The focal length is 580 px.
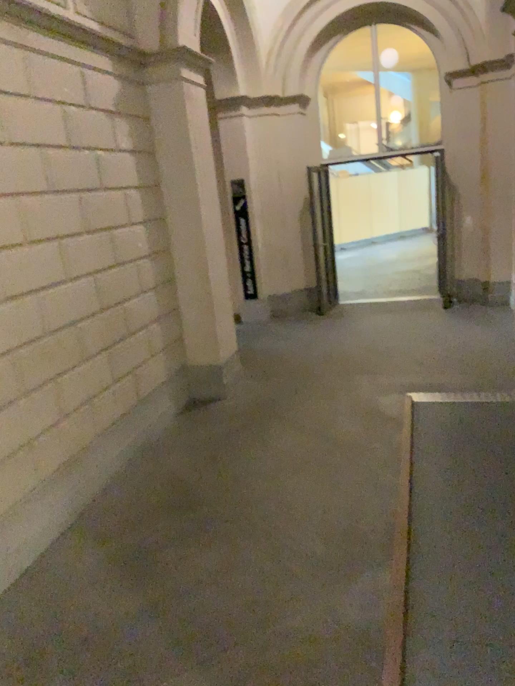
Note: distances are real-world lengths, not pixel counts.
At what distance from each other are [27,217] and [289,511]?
234 cm

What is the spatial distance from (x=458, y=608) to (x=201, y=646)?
112cm

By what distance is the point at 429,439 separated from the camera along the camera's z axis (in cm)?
391

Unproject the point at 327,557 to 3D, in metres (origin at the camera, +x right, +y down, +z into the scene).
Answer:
(0.37, 1.16, 2.99)

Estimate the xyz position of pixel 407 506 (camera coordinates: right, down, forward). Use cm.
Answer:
(78, 88, 295)

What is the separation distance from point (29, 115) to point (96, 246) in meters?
1.01

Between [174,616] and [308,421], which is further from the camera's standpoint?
[308,421]

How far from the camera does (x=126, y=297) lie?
4.59 metres

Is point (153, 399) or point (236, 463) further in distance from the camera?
point (153, 399)

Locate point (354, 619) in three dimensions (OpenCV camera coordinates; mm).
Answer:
(438, 1271, 2576)

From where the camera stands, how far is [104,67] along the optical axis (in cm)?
437

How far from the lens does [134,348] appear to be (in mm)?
4715

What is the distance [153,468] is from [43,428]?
3.20 ft

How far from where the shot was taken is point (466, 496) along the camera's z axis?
3.06m

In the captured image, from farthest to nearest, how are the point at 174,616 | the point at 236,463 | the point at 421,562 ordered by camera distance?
the point at 236,463 > the point at 174,616 > the point at 421,562

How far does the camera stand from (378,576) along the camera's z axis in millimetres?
2795

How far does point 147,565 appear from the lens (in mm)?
3102

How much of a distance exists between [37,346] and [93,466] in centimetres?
107

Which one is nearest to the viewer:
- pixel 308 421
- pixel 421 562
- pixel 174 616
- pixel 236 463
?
pixel 421 562

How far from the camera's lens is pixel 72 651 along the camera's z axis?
259cm

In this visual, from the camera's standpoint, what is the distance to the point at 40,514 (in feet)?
11.2

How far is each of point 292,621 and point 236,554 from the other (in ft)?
1.94

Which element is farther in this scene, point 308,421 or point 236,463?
point 308,421
